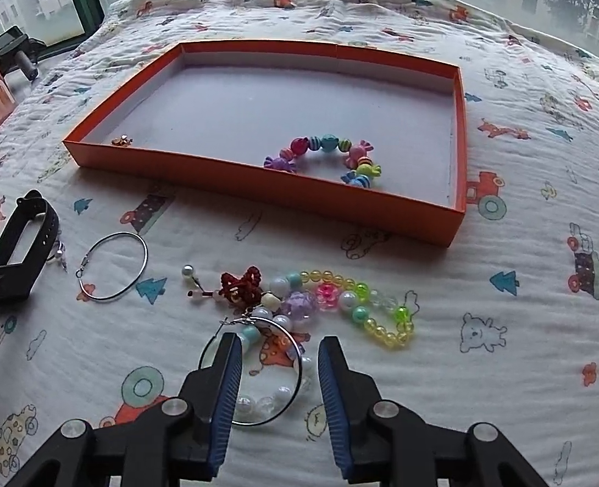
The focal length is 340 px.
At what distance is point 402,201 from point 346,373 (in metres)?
0.10

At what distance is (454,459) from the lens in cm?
6.3

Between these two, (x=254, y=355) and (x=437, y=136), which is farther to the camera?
(x=437, y=136)

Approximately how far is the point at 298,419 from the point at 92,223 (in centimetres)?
18.6

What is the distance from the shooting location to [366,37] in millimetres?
353

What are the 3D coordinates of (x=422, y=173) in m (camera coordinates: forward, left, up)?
(0.210, -0.082, 0.046)

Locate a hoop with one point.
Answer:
(271, 378)

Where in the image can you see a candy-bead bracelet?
(326,159)

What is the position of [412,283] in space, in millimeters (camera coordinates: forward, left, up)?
(165, -58, -20)

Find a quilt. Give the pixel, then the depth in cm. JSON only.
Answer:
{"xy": [523, 340], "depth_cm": 14.0}

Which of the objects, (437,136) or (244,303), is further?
(437,136)

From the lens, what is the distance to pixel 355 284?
0.538 feet

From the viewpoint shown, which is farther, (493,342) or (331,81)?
(331,81)

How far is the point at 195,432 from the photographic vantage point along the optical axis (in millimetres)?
69

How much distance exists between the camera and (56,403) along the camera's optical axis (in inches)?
5.10

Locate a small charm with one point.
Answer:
[122, 140]

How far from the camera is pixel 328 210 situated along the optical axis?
0.19 metres

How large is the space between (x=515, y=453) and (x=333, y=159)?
198mm

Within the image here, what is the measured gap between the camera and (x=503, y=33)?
35.8 centimetres

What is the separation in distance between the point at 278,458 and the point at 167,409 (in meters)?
0.07

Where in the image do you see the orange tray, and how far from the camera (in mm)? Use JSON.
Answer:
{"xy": [265, 194], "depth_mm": 195}

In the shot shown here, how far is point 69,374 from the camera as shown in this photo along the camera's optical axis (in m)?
0.14
